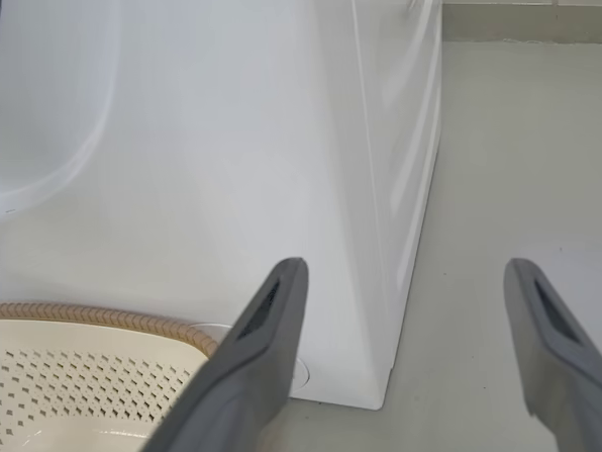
Query: Could you estimate how far point <69, 3> is from the camera, in inches? Just the number.
Result: 9.6
Query: Could you estimate how far point <130, 387> is from the camera, in inches? Just the number.
Result: 17.8
Query: Could you estimate how far point <140, 231> is from the camera, in inches? Just the number.
Result: 12.7
Query: Could you estimate how far point <202, 304> is from the camera, in inches? Just the number.
Result: 14.4
Query: Could you estimate how far point <507, 83> is from the camera, in inches? Just the number.
Result: 32.0
